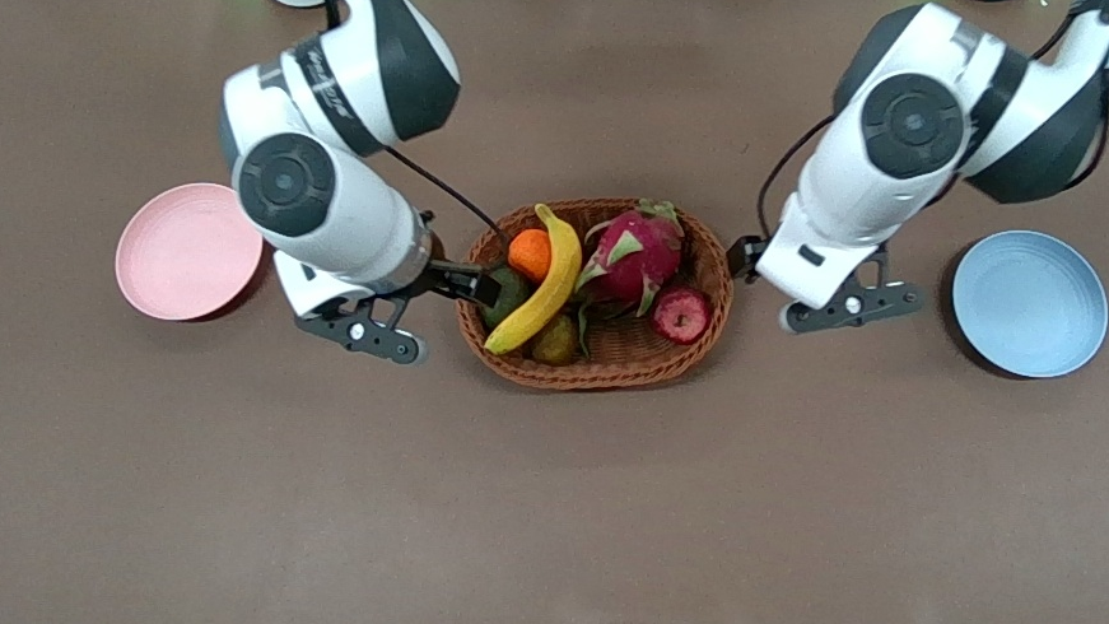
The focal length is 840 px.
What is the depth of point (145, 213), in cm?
116.2
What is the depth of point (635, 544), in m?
1.012
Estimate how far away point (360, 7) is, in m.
0.617
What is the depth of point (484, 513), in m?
1.028
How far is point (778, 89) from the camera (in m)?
1.229
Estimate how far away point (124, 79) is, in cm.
125.6
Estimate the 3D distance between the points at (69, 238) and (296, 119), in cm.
80.2
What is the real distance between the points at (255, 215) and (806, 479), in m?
0.726
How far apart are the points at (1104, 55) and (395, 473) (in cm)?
88.1
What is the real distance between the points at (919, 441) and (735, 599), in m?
0.299
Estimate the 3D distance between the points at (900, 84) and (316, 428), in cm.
84.9
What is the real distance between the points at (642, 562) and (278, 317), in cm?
57.6
